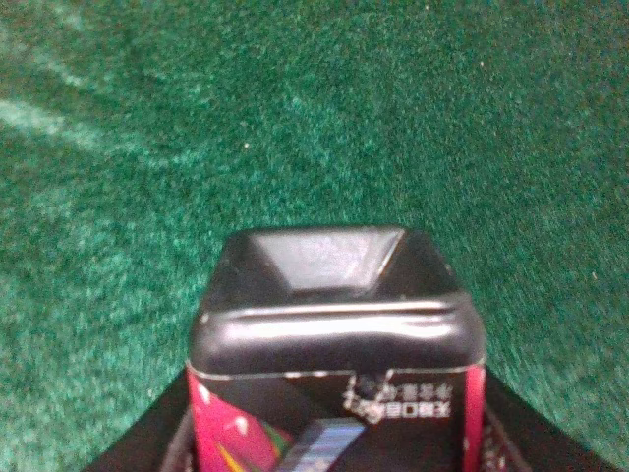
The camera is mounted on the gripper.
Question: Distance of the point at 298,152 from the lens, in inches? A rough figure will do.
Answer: 11

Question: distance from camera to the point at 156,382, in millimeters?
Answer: 287

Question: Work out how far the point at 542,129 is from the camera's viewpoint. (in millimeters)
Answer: 288

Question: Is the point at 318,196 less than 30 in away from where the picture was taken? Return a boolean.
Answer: True

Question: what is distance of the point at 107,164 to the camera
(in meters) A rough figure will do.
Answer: 0.27

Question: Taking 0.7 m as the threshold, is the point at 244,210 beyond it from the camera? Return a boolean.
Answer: False

